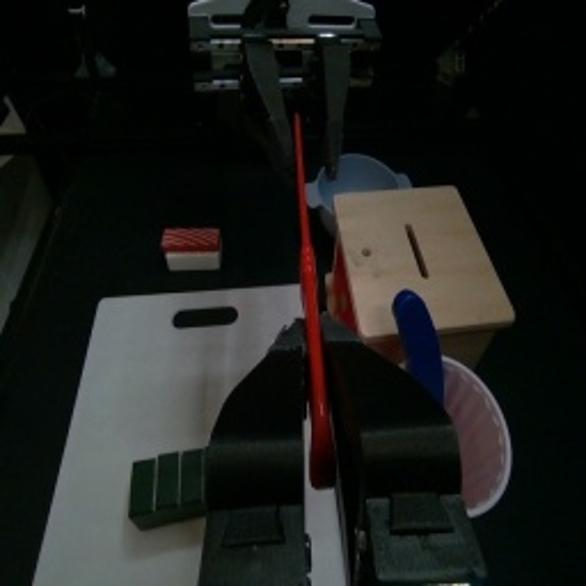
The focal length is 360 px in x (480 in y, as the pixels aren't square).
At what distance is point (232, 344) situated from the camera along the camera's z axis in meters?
0.428

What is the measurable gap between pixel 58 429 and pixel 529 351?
21.65 inches

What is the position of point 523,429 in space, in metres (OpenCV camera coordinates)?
(0.254, 0.113, 0.395)

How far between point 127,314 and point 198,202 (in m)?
0.177

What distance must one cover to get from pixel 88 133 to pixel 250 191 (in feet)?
0.984

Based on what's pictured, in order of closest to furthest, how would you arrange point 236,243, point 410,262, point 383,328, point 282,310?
point 383,328, point 410,262, point 282,310, point 236,243

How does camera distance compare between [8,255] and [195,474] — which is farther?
[8,255]

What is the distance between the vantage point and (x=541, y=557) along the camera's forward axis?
0.332 metres

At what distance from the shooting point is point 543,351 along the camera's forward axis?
44.7 centimetres

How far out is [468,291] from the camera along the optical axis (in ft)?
1.118

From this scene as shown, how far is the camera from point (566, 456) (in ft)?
1.253

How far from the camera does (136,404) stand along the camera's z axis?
385 mm

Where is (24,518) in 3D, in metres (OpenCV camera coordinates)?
(-0.251, 0.156, 0.328)

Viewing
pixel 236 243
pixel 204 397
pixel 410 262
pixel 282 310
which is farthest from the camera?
pixel 236 243

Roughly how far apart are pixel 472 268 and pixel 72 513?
0.422 meters

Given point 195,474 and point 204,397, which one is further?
point 204,397

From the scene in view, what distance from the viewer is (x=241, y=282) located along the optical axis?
0.477m

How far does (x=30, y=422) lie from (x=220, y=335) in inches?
8.17

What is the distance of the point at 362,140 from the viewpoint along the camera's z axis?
2.141ft

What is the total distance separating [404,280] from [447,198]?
119 millimetres

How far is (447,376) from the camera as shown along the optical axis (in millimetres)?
322

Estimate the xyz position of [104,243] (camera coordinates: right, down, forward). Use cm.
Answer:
(-27.0, -5.3, 50.2)

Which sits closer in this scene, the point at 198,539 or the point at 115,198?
the point at 198,539
